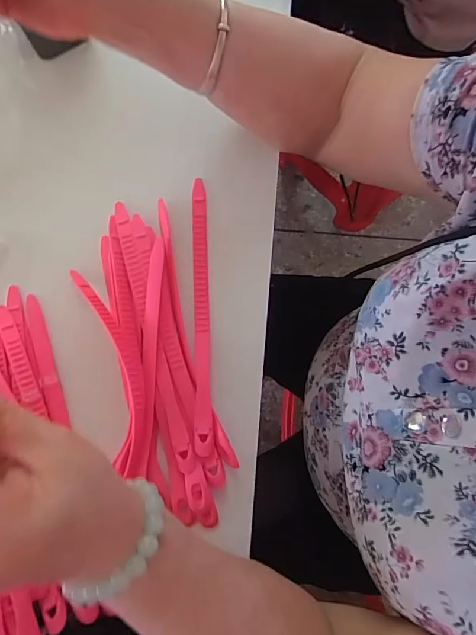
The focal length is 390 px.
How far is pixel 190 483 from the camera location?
0.284 meters

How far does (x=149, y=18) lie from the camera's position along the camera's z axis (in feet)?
0.805

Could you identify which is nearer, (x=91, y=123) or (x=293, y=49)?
(x=293, y=49)

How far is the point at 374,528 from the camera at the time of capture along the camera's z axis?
239 mm

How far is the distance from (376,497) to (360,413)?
2.19 inches

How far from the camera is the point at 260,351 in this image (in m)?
0.356

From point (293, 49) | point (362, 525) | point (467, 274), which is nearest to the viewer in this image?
point (467, 274)

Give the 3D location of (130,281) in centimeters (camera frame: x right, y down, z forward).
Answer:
(-8.7, -3.0, 31.6)

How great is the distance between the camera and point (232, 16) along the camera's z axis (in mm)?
266

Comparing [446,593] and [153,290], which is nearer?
[446,593]

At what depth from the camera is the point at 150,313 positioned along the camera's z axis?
311mm

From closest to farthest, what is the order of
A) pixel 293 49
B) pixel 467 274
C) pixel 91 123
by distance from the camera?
pixel 467 274 → pixel 293 49 → pixel 91 123

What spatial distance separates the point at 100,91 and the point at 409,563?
0.458 m

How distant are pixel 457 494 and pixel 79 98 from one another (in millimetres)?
448

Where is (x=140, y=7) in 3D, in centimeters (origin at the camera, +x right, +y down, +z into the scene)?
(-6.0, -19.0, 23.9)

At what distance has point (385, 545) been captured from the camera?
0.225 meters

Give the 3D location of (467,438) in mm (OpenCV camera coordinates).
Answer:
(133, 70, 225)

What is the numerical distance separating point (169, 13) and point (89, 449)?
26.5 cm

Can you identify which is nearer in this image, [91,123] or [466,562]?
[466,562]

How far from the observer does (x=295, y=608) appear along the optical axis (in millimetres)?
240

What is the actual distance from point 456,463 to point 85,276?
0.299 m

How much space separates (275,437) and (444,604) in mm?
906

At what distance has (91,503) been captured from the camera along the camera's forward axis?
17.1cm
